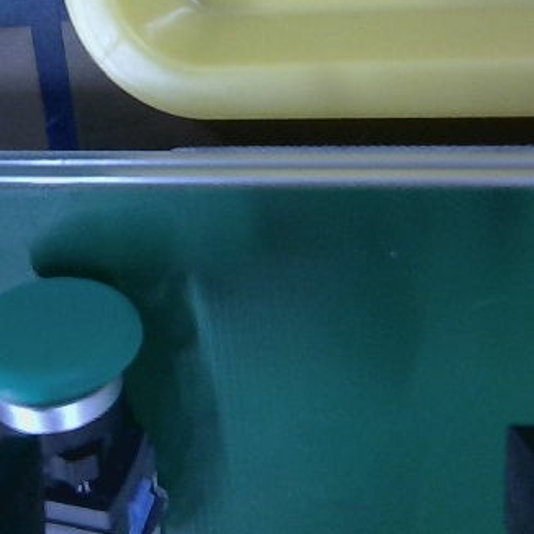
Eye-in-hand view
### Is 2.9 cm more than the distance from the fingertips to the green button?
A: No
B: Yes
A

